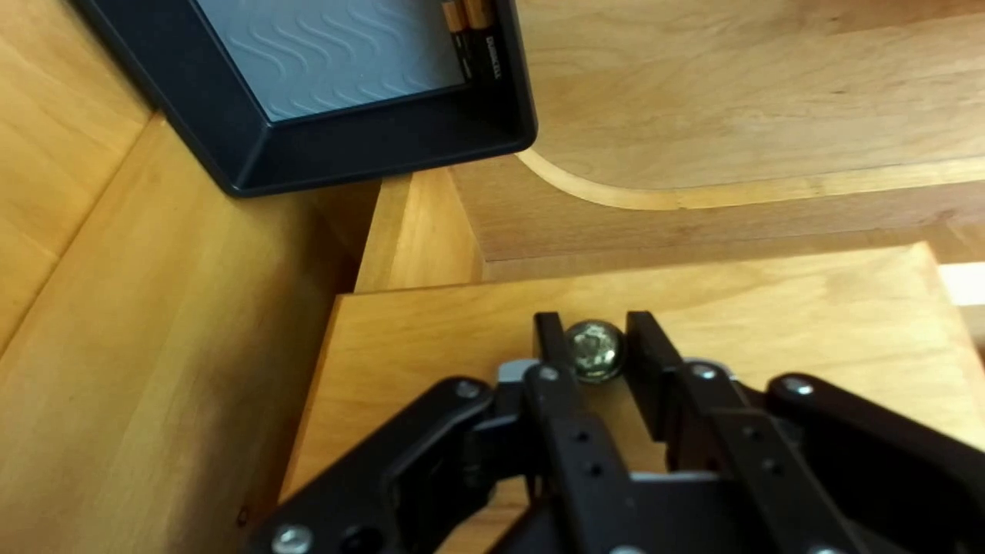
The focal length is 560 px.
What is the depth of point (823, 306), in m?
0.177
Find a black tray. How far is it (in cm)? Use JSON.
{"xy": [378, 146], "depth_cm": 29.4}
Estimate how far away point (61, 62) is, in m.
0.233
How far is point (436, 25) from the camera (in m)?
0.274
